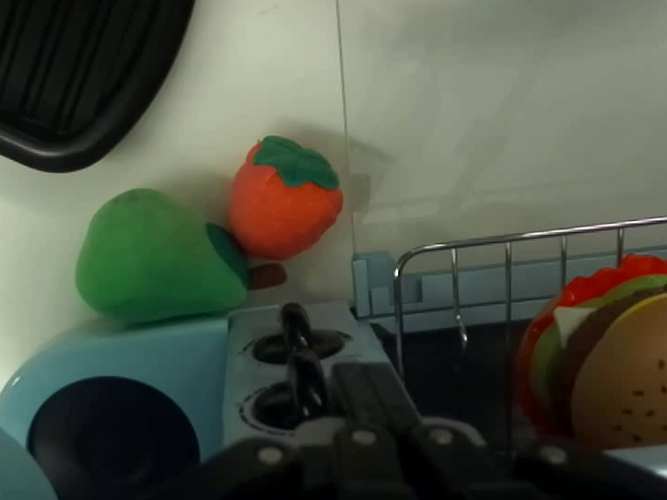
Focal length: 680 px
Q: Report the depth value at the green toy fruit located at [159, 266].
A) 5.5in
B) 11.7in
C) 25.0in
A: B
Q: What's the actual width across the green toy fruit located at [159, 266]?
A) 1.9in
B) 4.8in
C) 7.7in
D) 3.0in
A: D
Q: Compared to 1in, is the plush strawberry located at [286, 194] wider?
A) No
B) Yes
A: B
